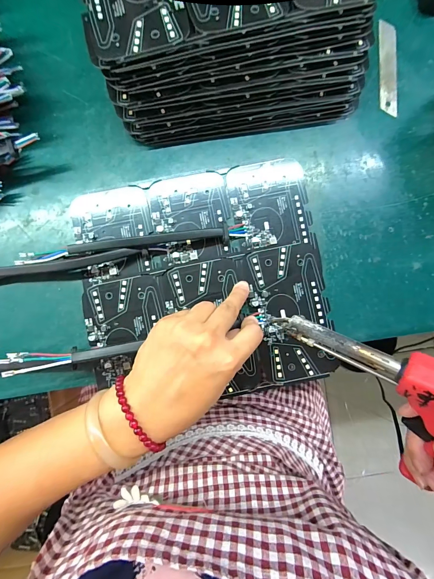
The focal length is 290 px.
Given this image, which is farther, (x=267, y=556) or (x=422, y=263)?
(x=422, y=263)

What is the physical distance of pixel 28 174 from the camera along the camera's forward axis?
0.293 m

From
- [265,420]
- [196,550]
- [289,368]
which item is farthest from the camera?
[265,420]

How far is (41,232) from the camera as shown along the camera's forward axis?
0.288 metres

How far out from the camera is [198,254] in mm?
284

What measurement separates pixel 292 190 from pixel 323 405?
1.165 ft

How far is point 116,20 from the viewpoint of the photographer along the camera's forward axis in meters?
0.227

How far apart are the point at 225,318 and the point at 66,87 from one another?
294 millimetres

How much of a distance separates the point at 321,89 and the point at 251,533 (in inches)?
14.53

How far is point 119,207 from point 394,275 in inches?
11.19

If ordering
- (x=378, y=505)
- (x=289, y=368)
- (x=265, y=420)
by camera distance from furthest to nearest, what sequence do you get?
(x=378, y=505), (x=265, y=420), (x=289, y=368)

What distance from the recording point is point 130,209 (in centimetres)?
28.7

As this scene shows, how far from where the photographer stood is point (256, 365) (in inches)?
11.00

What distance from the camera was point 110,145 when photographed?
0.295 meters

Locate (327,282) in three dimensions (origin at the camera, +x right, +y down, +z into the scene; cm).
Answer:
(11.0, -0.7, 28.5)

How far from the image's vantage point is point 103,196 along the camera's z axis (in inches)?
11.39

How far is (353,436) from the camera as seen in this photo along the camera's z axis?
3.161 feet

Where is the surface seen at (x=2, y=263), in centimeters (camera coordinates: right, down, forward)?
(-21.5, -2.6, 28.5)

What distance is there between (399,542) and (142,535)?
1054 millimetres

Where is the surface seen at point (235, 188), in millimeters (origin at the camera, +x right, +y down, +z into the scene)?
(19, -103, 289)

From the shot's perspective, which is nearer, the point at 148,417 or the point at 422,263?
the point at 148,417

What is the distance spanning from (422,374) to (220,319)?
142 mm

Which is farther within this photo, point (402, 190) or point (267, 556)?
point (402, 190)
